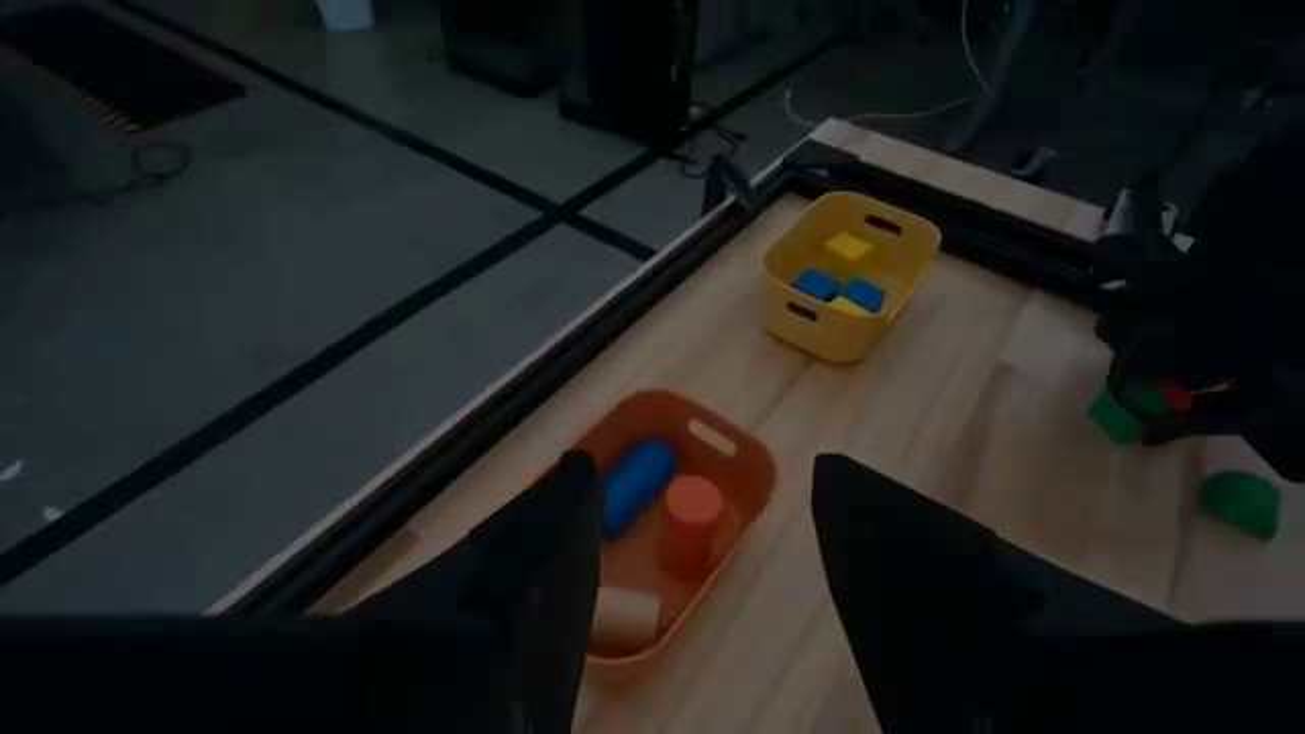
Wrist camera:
> To push the green block at (1116, 416) away from the blue bar, should I put my hand on the right or left side of the green block at (1116, 416), as seen from the camera?
Left
> In a horizontally flipped copy of this image, which side of the green block at (1116, 416) would the red cylinder at (694, 525) be on, right or left?
Right
